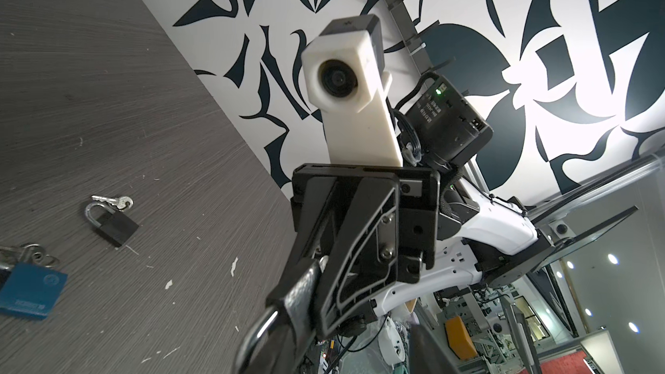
Scanning this photo from top to bottom, which do you reach first, the blue padlock located at (29, 306) or the silver key located at (123, 202)? the silver key
If a robot cleared objects in order of distance from the camera, nearest first, would the silver key located at (123, 202) be cleared before the blue padlock located at (29, 306)? no
If the camera turned away from the silver key located at (123, 202) by mistake, from which edge of the view would the silver key located at (123, 202) leave, left or right? left
Of the two sideways gaps around the dark padlock located at (117, 227), is the gap to the left border the smaller one? yes
Swiping the dark padlock located at (117, 227) toward the gripper: left or right, from the camera's view? right
If you stood behind the camera looking the way it points, which hand would be on the side of the silver key located at (123, 202): left or right? left
